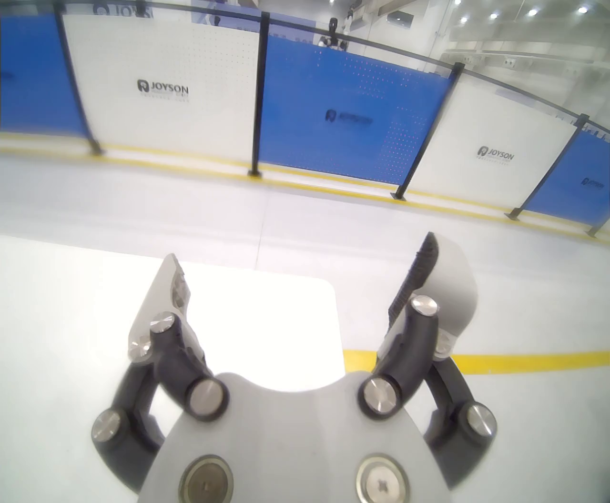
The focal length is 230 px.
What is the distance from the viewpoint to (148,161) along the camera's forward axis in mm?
1892

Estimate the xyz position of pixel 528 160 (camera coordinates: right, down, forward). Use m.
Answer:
(2.184, -0.776, 2.054)

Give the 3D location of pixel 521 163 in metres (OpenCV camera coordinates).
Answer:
(2.124, -0.755, 2.071)

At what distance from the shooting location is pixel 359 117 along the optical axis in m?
1.823

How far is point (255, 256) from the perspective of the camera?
1.360 m

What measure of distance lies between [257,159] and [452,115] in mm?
1688

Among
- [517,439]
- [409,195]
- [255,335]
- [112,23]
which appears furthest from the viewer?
[409,195]

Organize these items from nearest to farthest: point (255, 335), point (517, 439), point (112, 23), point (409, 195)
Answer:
point (255, 335) < point (517, 439) < point (112, 23) < point (409, 195)

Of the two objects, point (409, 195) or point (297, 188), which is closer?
point (297, 188)

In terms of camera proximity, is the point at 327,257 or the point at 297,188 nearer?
the point at 327,257

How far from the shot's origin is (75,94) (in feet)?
5.365

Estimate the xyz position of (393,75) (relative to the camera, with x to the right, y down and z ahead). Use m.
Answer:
(0.682, -1.229, 1.642)

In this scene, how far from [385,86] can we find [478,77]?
2.418ft

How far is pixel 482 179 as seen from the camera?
2192mm

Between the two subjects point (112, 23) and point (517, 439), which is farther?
point (112, 23)

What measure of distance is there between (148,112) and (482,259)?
289.3cm

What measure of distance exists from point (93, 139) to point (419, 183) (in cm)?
301.0

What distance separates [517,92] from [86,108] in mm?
3495

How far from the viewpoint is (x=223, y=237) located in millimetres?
1425

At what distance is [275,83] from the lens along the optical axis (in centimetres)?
167.0

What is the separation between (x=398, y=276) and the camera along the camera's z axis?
144.3 centimetres

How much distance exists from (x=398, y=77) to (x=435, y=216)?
3.915 feet

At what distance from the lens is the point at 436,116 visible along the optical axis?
5.958 feet
